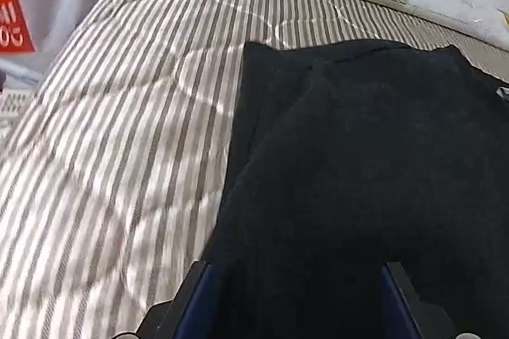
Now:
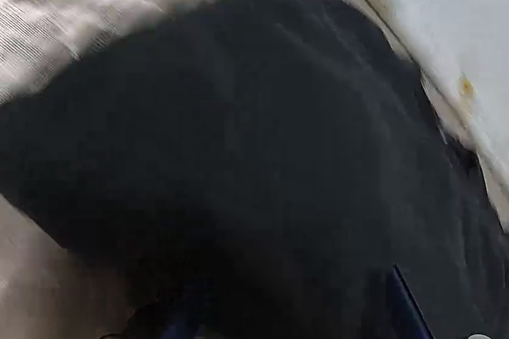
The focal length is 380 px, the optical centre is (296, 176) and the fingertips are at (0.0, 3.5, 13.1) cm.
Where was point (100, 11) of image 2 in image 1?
[140, 254]
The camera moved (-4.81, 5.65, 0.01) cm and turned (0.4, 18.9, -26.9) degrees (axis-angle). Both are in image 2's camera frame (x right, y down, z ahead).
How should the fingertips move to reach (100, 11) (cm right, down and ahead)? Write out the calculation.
In image 1: (140, 254)
Lens distortion: too large to triangulate
Depth by eye ≈ 13.0 cm
Right of the camera ≈ -8.0 cm
Down from the camera ≈ -6.8 cm
From the fingertips = (right, down, depth) - fingertips = (-8.0, -6.8, 13.0) - (0.0, 3.5, 13.1) = (-8.0, -10.3, -0.1) cm
Is that point where the fingertips would close? no
